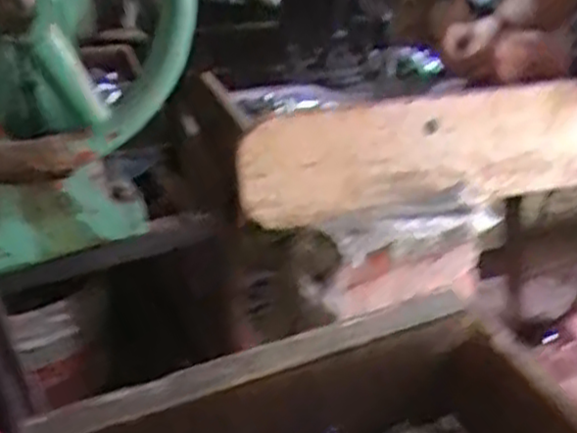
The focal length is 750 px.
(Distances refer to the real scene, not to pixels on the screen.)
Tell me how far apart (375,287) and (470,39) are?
541mm

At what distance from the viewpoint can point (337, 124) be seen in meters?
0.931

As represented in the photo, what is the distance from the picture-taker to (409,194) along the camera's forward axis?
3.323ft

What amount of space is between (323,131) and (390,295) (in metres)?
0.236

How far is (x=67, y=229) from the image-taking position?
85.3 cm

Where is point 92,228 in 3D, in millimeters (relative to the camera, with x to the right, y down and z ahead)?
(-228, 14, 872)

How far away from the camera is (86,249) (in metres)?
0.888

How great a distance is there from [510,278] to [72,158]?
2.619ft

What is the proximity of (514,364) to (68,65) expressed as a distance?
63.4 centimetres

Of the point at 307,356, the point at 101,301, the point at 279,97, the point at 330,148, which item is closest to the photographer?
the point at 307,356

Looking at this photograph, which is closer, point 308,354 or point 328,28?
point 308,354

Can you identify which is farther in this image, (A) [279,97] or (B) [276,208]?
(A) [279,97]

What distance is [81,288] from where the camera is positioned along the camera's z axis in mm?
1012

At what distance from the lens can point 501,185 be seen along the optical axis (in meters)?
1.034

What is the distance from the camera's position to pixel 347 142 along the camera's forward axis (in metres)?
0.939

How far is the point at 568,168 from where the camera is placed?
1.061 metres

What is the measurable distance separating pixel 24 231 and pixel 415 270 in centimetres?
48.6

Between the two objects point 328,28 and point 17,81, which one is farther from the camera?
point 328,28

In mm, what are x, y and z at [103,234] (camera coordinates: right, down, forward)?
(-220, 21, 887)

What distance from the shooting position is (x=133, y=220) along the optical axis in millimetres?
903

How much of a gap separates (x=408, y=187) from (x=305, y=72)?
598 mm

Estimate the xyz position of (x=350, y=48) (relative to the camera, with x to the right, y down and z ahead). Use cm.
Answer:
(13.0, -35.4, 157.5)

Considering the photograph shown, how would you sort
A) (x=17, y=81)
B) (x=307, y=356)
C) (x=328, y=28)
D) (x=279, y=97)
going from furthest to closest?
1. (x=328, y=28)
2. (x=279, y=97)
3. (x=17, y=81)
4. (x=307, y=356)
